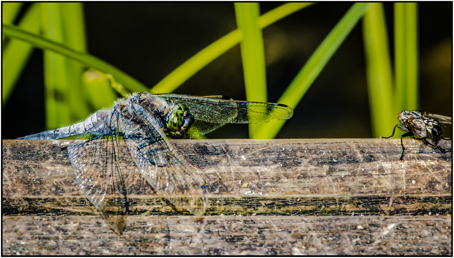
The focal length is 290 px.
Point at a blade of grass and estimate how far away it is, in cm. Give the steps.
Pixel: (219, 49)
Endpoints: (149, 91), (312, 2)
Apparent size = sqrt((312 - 149)**2 + (91 - 2)**2) = 186 px
True size ~ 6.7 cm
Distance from the camera = focal length * true size / apparent size = 290 * 6.7 / 186 = 10.4 cm
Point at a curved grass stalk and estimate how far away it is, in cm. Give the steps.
Pixel: (74, 55)
Endpoints: (2, 25), (146, 88)
Apparent size = sqrt((146 - 2)**2 + (88 - 25)**2) = 157 px
True size ~ 4.8 cm
Distance from the camera = focal length * true size / apparent size = 290 * 4.8 / 157 = 8.9 cm
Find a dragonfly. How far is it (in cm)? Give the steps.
Pixel: (150, 147)
Endpoints: (75, 171), (290, 108)
Apparent size = sqrt((290 - 75)**2 + (171 - 108)**2) = 224 px
True size ~ 5.7 cm
Distance from the camera = focal length * true size / apparent size = 290 * 5.7 / 224 = 7.4 cm
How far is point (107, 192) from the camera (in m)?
0.059
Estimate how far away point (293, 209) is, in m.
0.058
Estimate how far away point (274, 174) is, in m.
0.063
